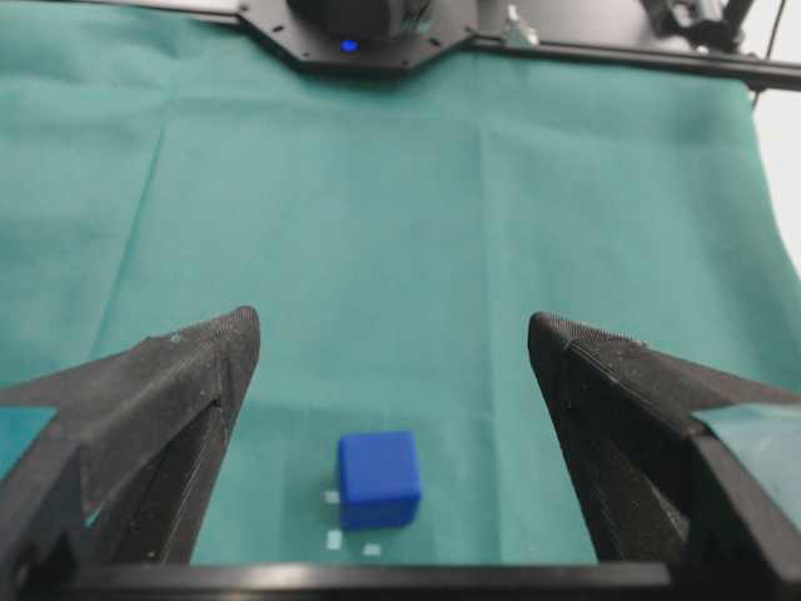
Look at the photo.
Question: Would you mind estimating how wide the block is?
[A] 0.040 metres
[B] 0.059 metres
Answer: [A]

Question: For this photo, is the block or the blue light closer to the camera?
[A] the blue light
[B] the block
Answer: [B]

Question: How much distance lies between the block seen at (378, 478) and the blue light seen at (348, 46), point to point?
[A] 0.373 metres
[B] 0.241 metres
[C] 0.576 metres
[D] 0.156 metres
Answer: [A]

